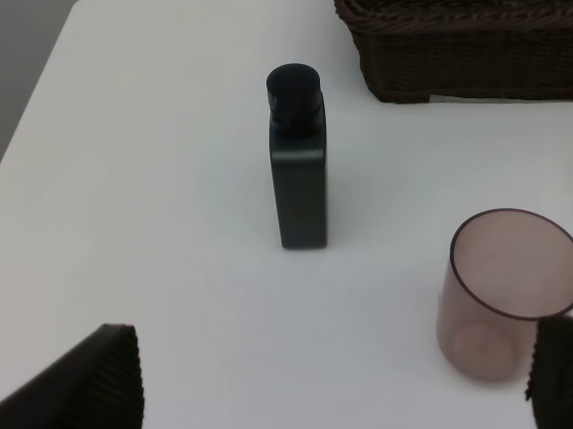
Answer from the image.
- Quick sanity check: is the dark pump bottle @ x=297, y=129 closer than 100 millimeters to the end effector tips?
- Nope.
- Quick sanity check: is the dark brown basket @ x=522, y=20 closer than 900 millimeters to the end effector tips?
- Yep.
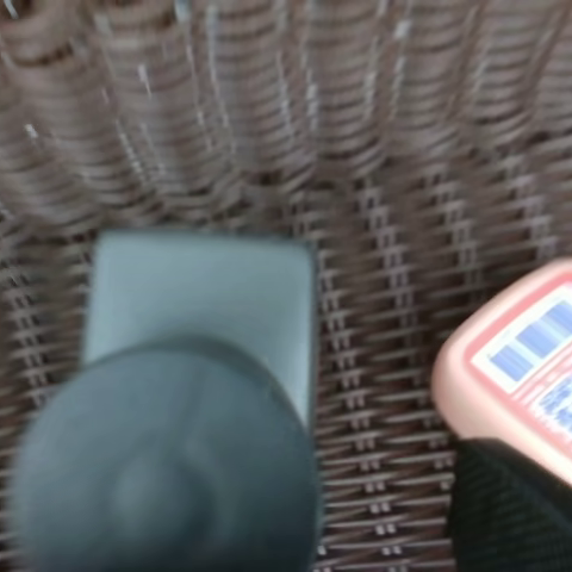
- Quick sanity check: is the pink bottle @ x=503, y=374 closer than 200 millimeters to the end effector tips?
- Yep.
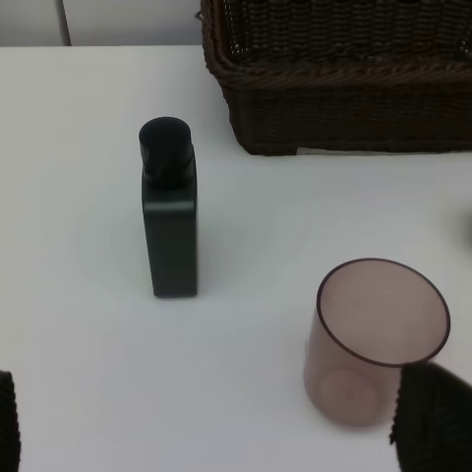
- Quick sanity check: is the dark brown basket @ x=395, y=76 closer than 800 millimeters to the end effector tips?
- Yep.
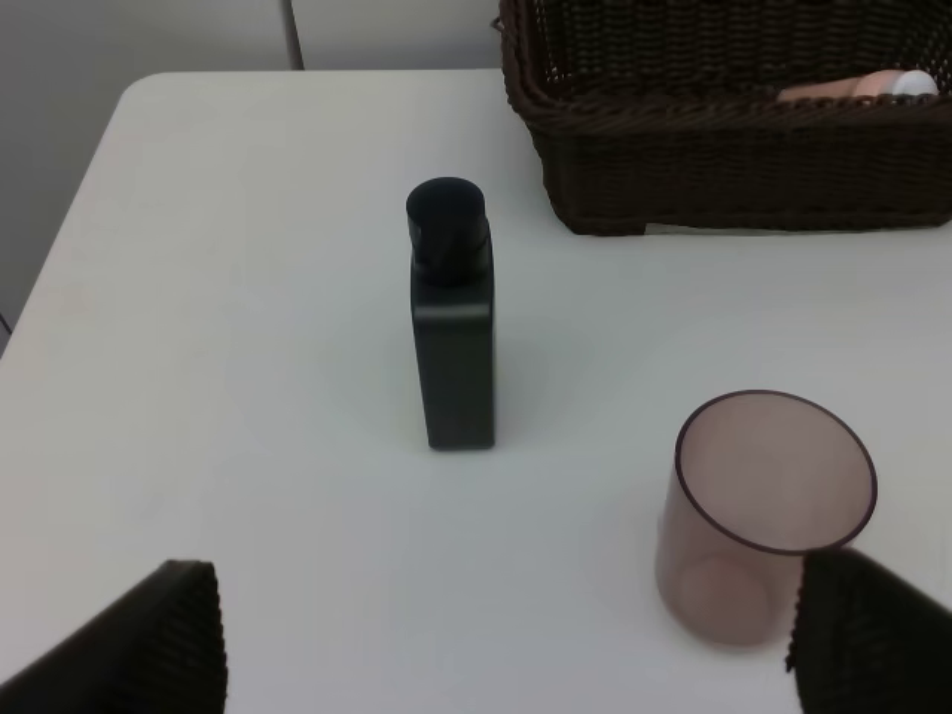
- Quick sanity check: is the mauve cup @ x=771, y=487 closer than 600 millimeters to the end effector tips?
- Yep.
